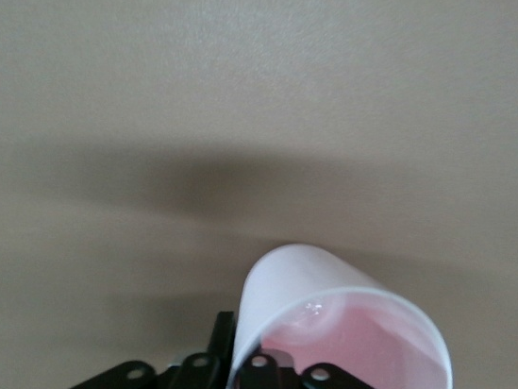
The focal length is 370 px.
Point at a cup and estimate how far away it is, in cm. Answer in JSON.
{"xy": [332, 329], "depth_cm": 19.5}
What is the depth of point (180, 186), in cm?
18.2
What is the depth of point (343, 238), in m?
0.192
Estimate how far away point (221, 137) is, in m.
0.177
